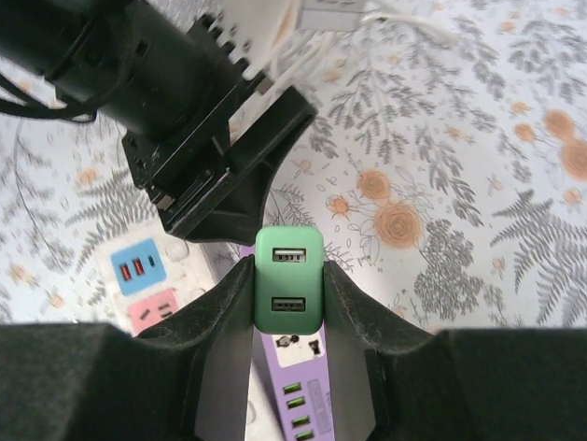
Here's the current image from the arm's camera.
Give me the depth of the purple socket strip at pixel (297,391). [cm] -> 25.4 centimeters.
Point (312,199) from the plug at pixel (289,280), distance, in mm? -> 198 millimeters.
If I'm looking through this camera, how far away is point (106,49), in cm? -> 14.8 centimeters.
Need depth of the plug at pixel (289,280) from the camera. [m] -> 0.134 meters.
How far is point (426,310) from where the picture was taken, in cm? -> 30.3 centimeters.
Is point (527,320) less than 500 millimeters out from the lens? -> Yes.
